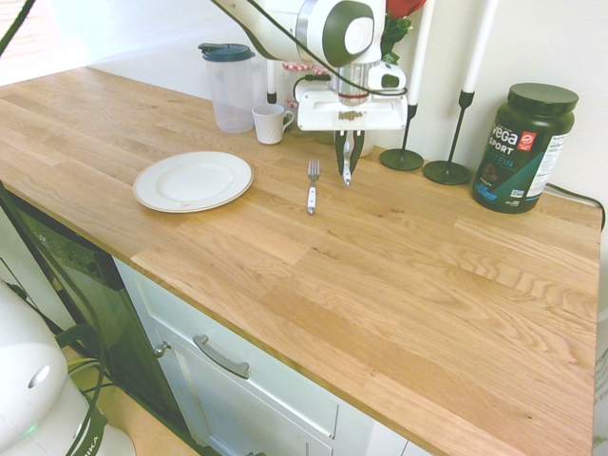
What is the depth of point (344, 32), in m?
0.488
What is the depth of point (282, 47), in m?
0.541
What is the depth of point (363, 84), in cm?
60.6
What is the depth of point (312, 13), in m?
0.490
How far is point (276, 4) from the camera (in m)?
0.522
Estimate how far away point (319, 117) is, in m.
0.669
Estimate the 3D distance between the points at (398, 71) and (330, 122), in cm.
14.1
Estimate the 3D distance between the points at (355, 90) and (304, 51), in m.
0.126
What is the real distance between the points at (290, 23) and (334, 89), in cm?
15.3
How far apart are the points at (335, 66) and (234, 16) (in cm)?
15.5
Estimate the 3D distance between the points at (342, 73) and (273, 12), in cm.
14.2
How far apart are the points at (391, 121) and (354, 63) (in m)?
0.131
